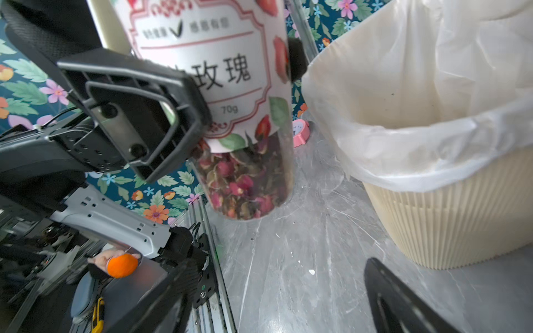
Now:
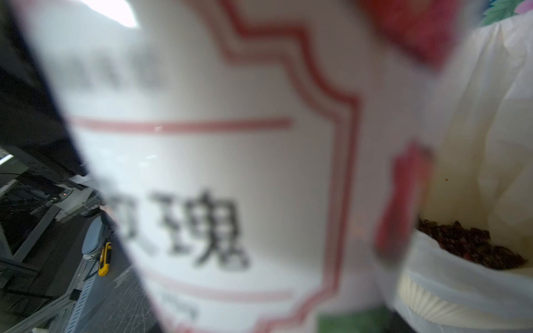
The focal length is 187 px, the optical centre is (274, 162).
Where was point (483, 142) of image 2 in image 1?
[435, 84]
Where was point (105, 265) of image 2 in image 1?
[98, 322]
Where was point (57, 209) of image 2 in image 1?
[40, 280]
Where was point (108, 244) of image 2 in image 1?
[100, 299]
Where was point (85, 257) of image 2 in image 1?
[75, 321]
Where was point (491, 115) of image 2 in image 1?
[433, 58]
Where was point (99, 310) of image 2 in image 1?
out of view
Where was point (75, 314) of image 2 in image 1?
out of view
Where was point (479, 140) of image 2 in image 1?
[431, 83]
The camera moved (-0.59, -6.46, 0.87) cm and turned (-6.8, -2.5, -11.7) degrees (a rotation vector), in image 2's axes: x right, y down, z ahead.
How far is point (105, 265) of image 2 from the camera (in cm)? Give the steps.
Same point in image 1: (98, 322)
Lens distortion: small, but non-square pixels can throw off triangulation
Depth by eye ≈ 65.1 cm
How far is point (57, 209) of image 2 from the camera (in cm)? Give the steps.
Same point in image 1: (40, 280)
Lens distortion: small, but non-square pixels can throw off triangulation
Depth by eye ≈ 105.9 cm
